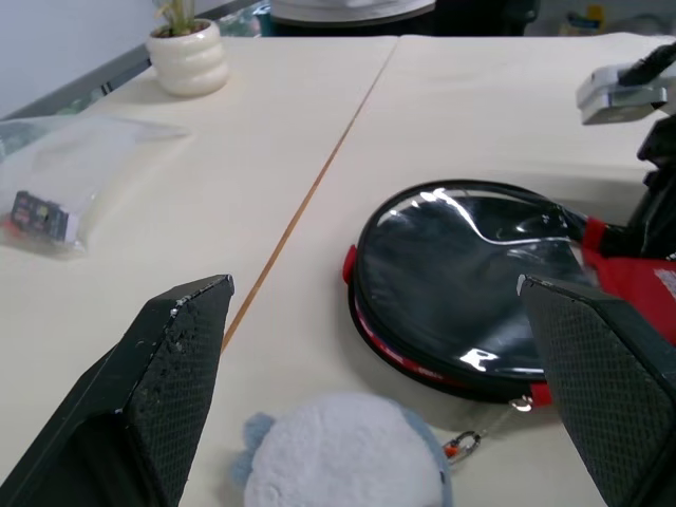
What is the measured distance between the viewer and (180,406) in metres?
0.071

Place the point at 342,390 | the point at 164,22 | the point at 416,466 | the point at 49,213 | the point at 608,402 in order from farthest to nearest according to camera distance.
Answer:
the point at 164,22 → the point at 49,213 → the point at 342,390 → the point at 416,466 → the point at 608,402

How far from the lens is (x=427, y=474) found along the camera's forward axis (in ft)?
0.519

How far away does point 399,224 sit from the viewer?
0.303 metres

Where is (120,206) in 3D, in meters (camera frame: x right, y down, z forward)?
(-0.207, -0.048, 0.399)

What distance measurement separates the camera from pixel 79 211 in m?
0.363

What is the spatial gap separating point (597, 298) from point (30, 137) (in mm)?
520

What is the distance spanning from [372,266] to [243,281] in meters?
0.099

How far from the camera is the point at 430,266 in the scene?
0.275 m

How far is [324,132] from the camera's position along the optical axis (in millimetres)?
471

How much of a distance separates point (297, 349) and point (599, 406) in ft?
0.659

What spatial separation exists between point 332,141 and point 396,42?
356mm

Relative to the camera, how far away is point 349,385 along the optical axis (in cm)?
23.6

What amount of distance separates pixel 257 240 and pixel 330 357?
13.3 cm

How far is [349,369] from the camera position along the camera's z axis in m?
0.244

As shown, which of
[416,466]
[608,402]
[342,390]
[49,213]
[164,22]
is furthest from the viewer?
[164,22]

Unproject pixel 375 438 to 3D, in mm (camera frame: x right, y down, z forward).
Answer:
(15, 72, 165)

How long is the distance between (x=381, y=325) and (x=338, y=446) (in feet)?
0.287

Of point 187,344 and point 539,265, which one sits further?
point 539,265

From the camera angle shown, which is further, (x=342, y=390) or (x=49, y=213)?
(x=49, y=213)

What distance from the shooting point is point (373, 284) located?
0.261 meters

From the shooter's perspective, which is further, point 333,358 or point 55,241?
point 55,241

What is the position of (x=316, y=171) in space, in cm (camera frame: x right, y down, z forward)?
(-2.0, -8.4, 41.2)
